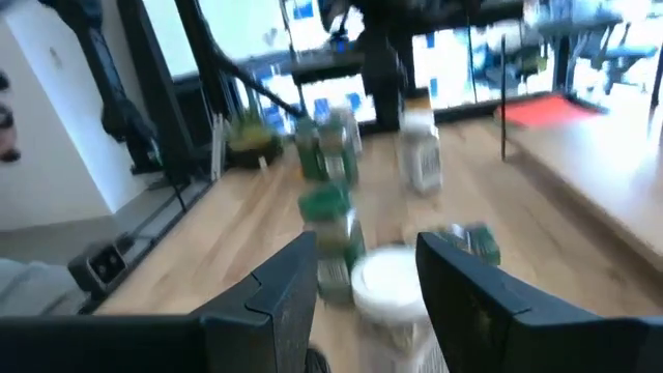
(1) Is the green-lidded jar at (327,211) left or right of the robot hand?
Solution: left
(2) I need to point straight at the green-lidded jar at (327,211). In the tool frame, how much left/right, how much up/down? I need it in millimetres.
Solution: left: 19mm and down: 54mm
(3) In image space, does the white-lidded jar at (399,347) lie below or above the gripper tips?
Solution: below
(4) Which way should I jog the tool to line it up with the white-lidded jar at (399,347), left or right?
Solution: right
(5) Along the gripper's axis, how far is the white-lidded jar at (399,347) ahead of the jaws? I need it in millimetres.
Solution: 32mm
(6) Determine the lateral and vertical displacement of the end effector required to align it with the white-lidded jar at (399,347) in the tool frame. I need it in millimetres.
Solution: right: 20mm and down: 76mm
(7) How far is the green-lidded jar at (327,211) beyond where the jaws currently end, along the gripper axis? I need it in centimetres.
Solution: 14.4cm
